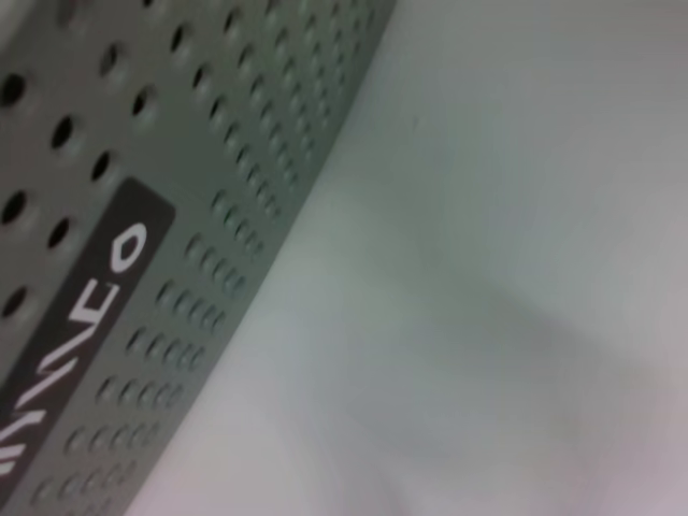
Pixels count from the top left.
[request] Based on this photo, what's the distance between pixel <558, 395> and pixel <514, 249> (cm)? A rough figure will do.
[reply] 5 cm
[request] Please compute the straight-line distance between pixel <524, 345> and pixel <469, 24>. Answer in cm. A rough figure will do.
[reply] 11 cm
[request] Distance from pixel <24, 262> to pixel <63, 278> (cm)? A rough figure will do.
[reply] 1 cm
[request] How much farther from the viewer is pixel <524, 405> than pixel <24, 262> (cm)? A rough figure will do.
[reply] 11 cm
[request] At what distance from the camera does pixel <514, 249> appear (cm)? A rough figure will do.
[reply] 20 cm
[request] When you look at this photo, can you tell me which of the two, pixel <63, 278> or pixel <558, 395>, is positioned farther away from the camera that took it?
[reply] pixel <558, 395>
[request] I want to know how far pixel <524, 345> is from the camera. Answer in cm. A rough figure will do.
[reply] 20 cm
